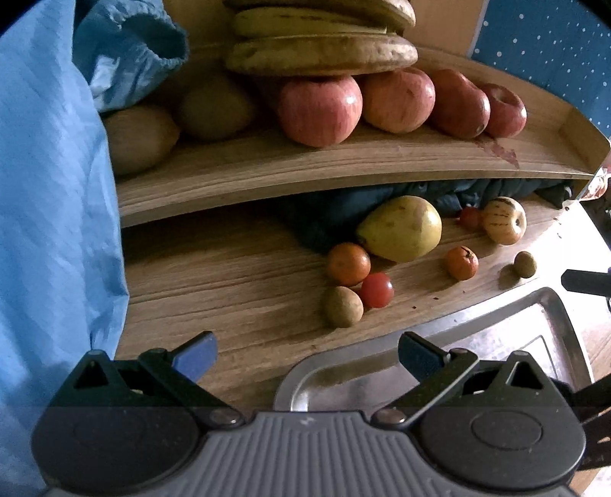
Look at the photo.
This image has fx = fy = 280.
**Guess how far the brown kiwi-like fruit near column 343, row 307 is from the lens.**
184 millimeters

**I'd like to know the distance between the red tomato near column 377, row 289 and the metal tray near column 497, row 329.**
119 millimeters

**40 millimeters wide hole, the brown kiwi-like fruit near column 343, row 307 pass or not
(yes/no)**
yes

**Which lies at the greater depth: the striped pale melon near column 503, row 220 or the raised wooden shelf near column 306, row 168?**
the striped pale melon

